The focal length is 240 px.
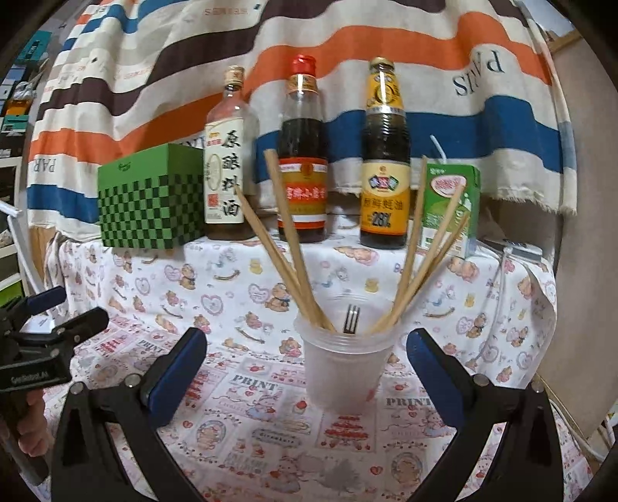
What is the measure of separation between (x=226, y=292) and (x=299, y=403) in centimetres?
16.0

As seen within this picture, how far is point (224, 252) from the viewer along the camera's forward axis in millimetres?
271

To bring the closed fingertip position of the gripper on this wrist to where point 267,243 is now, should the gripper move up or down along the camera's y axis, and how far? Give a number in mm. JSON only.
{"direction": "up", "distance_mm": 53}

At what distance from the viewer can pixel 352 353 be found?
0.168 meters

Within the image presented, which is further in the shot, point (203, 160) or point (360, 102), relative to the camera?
point (203, 160)

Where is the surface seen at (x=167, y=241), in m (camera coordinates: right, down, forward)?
(-0.173, -0.024, 0.256)

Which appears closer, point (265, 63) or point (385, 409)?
point (385, 409)

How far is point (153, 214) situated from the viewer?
0.248 m

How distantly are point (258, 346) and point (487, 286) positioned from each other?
0.309 meters

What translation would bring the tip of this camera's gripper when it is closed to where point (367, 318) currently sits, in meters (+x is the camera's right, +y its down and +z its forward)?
(0.061, 0.024, 0.108)

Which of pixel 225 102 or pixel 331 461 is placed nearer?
pixel 331 461

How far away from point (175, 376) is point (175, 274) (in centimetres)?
26.0

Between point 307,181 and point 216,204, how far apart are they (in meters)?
0.122

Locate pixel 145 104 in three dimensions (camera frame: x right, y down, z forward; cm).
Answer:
(-27.4, -26.3, 26.1)

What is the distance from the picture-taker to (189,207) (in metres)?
0.282

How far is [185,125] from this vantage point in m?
0.330

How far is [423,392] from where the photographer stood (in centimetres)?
21.5

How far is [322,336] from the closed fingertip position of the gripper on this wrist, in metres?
0.051

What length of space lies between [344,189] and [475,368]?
31.9cm

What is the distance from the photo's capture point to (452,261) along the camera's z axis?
23.2 centimetres

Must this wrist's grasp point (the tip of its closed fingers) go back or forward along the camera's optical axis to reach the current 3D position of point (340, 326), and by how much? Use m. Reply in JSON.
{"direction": "forward", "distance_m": 0.108}

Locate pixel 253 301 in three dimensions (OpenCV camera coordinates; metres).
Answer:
(-0.067, 0.050, 0.282)

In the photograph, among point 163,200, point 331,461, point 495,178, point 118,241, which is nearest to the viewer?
point 331,461

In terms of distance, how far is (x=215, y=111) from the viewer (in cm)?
25.6

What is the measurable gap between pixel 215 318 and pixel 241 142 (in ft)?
0.767

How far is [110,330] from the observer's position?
29.1 cm

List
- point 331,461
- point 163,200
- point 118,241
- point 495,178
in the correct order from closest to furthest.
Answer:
point 331,461 < point 495,178 < point 163,200 < point 118,241
